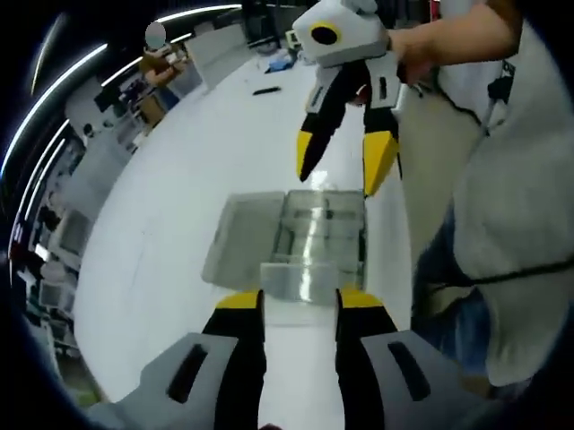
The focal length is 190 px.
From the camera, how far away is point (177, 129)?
0.690 metres

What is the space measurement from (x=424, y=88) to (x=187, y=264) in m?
3.272

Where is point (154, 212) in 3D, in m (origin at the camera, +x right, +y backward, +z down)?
(-0.389, -0.422, 0.013)

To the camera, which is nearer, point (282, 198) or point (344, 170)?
point (282, 198)

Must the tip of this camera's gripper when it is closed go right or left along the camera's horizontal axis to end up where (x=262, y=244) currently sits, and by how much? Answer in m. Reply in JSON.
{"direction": "left", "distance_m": 0.050}

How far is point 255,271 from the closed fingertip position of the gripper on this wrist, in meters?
0.158

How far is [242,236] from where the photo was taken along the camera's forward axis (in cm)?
31.5

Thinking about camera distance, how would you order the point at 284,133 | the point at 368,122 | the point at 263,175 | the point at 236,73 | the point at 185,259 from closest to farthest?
the point at 368,122
the point at 185,259
the point at 263,175
the point at 284,133
the point at 236,73

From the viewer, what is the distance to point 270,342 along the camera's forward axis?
22.3cm

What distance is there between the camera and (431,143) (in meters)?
1.355

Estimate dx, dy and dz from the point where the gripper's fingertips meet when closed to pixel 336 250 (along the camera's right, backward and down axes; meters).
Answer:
(0.065, -0.155, 0.014)

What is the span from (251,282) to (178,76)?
154.9 centimetres

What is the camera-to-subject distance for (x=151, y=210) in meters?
0.432

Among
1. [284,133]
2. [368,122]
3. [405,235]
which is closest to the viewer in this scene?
[368,122]

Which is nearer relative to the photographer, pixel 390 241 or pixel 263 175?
pixel 390 241

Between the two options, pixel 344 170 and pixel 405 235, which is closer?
pixel 405 235

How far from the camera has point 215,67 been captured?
872mm

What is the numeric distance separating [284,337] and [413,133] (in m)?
1.909

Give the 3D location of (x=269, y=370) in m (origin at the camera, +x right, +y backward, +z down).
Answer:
(-0.037, -0.198, 0.234)

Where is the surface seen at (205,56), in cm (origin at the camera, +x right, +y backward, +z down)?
(-53.2, -76.6, -89.6)

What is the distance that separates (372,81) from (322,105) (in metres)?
0.058

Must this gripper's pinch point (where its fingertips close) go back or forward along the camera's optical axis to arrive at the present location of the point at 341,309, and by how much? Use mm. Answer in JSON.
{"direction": "back", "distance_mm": 41}

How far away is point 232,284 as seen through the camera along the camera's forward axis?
0.258 m

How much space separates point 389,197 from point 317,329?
24.3 cm

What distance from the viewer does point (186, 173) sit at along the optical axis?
0.471 meters

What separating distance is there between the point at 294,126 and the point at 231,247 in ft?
1.108

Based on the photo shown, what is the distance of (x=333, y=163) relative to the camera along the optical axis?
37.1 cm
